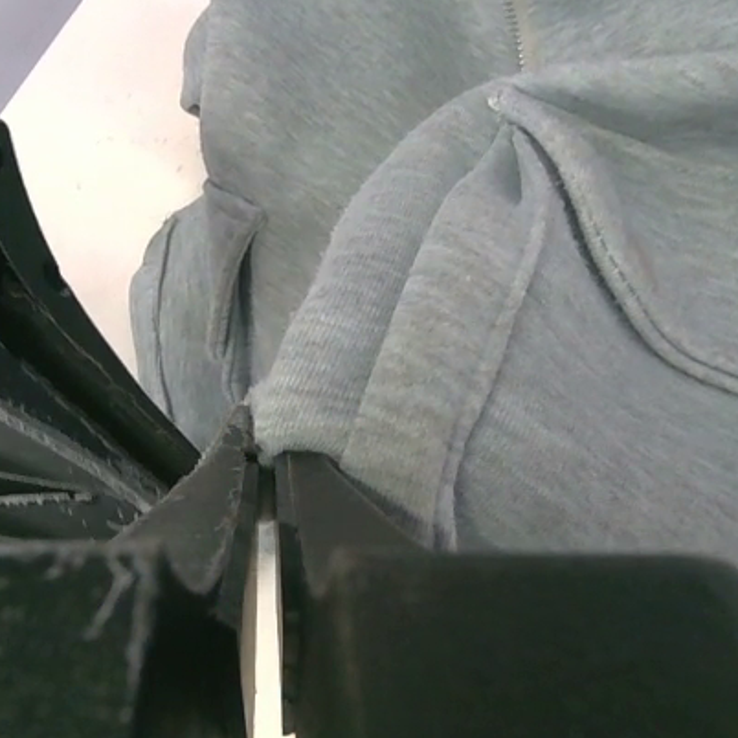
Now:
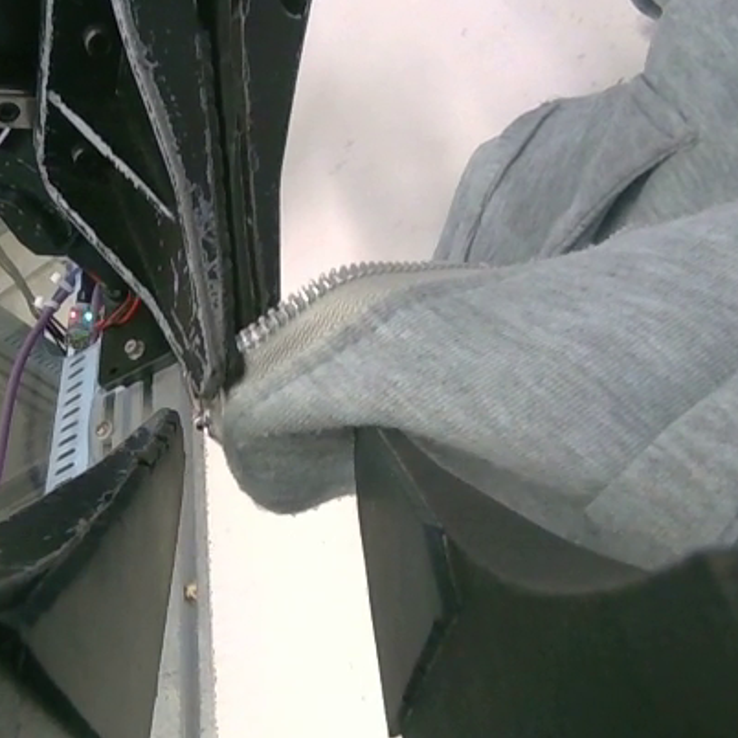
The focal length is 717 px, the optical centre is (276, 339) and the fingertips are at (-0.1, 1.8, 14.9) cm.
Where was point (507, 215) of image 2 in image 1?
[179, 328]
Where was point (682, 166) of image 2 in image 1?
[266, 239]
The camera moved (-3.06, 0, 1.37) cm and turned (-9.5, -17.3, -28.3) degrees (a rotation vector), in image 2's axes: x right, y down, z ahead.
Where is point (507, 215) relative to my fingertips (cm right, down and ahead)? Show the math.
Same point in image 1: (179, 328)
Lens distortion: small
With the camera's turn undone = (179, 328) rotated by (9.5, 17.3, 28.3) degrees = (436, 219)
Parallax in x = 436 − 507 = -71 px
Pixels from centre = 436 − 276 = 160 px
Depth = (focal length × move right − pixels from centre × move ahead) / parallax = (717 × (-3.06) − 160 × 1.37) / (-71) = (-2194.02 − 219.2) / (-71) = -2413.22 / (-71) = 34.0 cm
Right of the camera = (x − centre x) × depth / focal length = (507 − 276) × 34.0 / 717 = 11.0 cm
Down from the camera = (y − centre y) × depth / focal length = (215 − 339) × 34.0 / 717 = -5.9 cm
Offset = (right, down, depth) − fingertips = (11.0, -5.9, 34.0) − (-0.1, 1.8, 14.9) = (11.1, -7.7, 19.1) cm
Between the fingers? no
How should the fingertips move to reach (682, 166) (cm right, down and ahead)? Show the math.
Same point in image 1: (266, 239)
Lens distortion: small
With the camera's turn undone = (266, 239) rotated by (9.5, 17.3, 28.3) degrees = (569, 173)
Parallax in x = 569 − 682 = -113 px
Pixels from centre = 569 − 276 = 293 px
Depth = (focal length × move right − pixels from centre × move ahead) / parallax = (717 × (-3.06) − 293 × 1.37) / (-113) = (-2194.02 − 401.41) / (-113) = -2595.43 / (-113) = 23.0 cm
Right of the camera ≈ 13.2 cm
Down from the camera ≈ -5.6 cm
Offset = (right, down, depth) − fingertips = (13.2, -5.6, 23.0) − (-0.1, 1.8, 14.9) = (13.3, -7.4, 8.1) cm
Between the fingers? no
